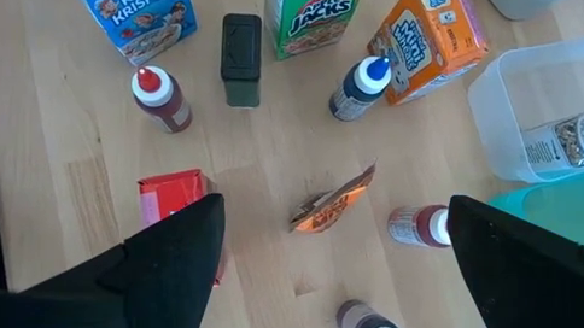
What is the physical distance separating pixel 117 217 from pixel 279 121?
6.87 inches

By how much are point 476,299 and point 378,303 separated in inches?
12.03

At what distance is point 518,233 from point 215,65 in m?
0.35

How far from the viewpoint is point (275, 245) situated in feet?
1.23

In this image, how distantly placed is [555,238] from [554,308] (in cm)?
1.6

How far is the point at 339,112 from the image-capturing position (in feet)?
1.26

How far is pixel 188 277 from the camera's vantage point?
0.272ft

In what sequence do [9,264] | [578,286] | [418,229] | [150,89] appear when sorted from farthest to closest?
[9,264]
[418,229]
[150,89]
[578,286]

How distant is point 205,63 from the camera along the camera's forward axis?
39.1 centimetres

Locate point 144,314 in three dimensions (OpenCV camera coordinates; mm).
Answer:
(-24, 24, 66)

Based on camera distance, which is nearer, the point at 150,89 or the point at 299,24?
the point at 150,89

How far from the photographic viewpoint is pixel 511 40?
0.43m

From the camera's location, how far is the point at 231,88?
327mm

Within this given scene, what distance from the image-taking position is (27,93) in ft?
1.21

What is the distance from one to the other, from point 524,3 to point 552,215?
0.23m

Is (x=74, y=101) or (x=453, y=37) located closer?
(x=453, y=37)

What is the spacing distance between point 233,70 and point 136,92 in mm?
73

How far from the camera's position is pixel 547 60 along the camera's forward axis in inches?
15.91

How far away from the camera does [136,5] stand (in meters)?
0.30

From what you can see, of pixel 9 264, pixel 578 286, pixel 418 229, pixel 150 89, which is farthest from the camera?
pixel 9 264

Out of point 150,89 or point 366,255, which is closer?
point 150,89

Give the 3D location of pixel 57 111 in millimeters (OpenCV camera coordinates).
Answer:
(-219, -49, 370)

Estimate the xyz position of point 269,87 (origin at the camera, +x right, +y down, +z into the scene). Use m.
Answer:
(-0.022, -0.078, 0.395)
